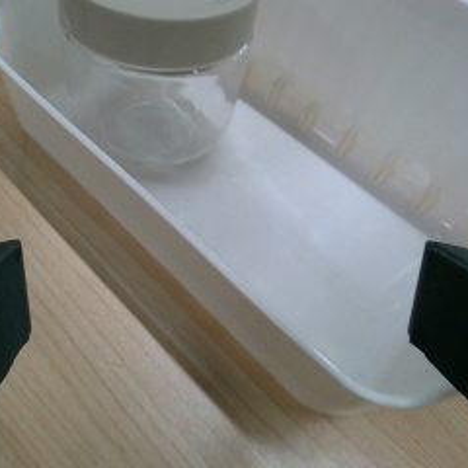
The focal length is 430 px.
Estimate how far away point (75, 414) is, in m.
0.153
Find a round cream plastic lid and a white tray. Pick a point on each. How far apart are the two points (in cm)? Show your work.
Round cream plastic lid: at (156, 34), depth ≈ 14.2 cm
White tray: at (410, 139), depth ≈ 20.6 cm
Offset across the image ≈ 12.2 cm
Depth offset = 20.6 - 14.2 = 6.4 cm
Straight-line distance = sqrt(offset across the image^2 + depth offset^2) = sqrt(12.2^2 + 6.4^2) = 13.8 cm
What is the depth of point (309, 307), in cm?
18.6
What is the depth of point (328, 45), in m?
0.213
